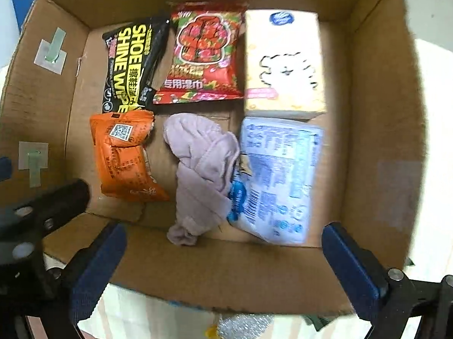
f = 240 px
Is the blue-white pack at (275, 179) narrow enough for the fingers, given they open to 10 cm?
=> yes
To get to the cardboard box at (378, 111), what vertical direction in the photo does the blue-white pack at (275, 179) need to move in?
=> up
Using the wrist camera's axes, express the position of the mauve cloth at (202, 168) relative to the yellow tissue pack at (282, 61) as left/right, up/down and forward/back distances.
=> left: 6.4 cm, down: 8.5 cm, forward: 1.6 cm
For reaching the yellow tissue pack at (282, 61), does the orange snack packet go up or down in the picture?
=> up
